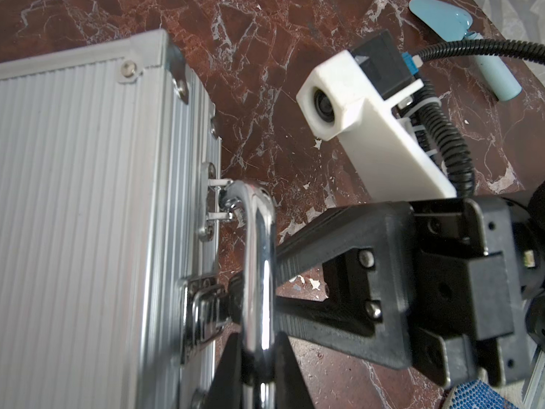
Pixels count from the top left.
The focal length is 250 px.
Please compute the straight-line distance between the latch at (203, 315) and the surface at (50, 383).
~4.7 cm
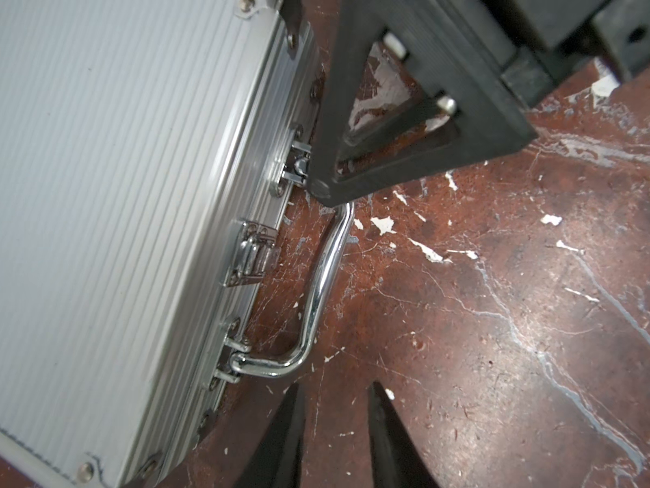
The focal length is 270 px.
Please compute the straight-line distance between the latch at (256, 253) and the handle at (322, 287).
~3.9 cm
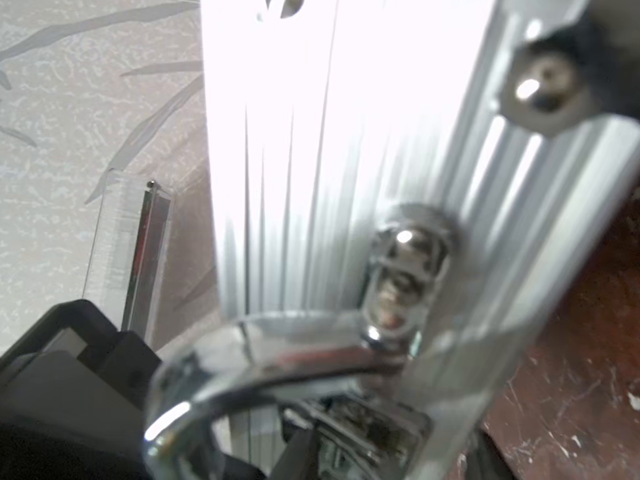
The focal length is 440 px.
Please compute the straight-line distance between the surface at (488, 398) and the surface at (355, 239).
~4.2 cm
